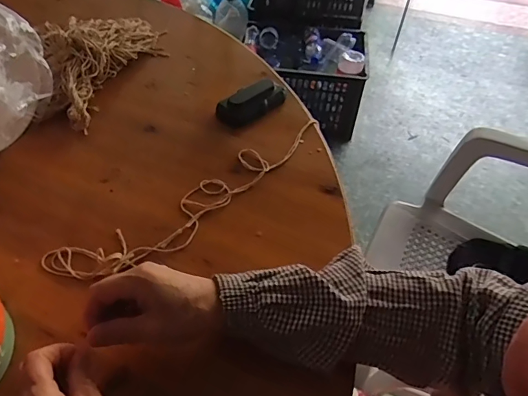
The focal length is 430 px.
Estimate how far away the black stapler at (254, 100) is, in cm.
61.9
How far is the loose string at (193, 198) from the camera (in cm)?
50.9
